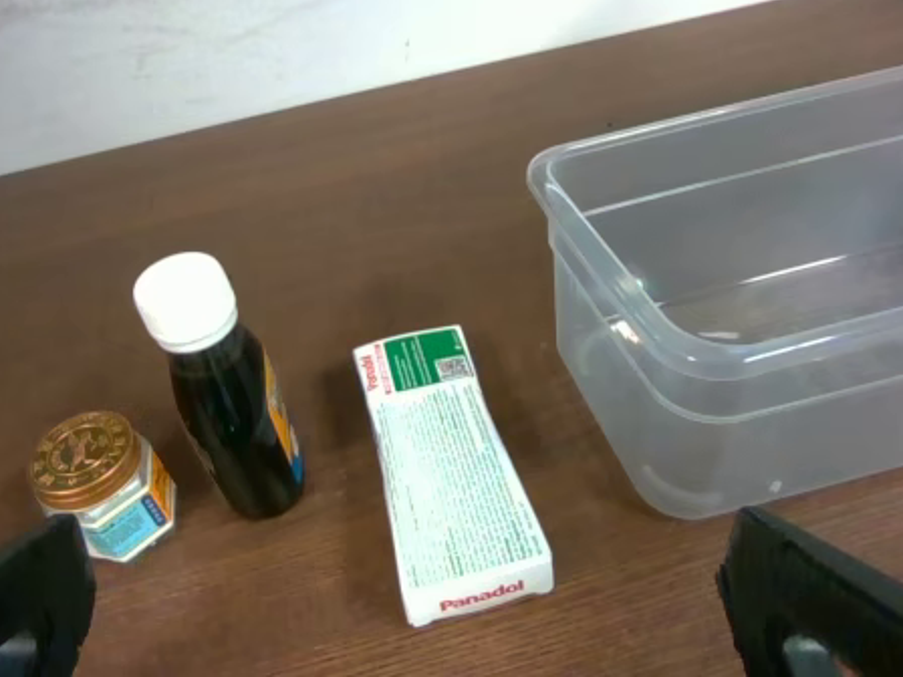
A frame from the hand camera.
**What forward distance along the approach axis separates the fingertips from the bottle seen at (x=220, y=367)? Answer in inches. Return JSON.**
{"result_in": 4.7}

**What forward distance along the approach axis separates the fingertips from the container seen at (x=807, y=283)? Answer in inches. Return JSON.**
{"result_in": 9.3}

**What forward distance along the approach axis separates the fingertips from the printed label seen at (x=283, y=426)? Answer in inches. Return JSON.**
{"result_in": 5.5}

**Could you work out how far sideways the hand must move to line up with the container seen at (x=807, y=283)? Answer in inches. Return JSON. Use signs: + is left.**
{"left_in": -7.9}

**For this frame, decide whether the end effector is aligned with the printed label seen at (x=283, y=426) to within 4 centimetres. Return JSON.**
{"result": false}

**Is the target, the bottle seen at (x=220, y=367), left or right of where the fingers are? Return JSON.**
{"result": "left"}

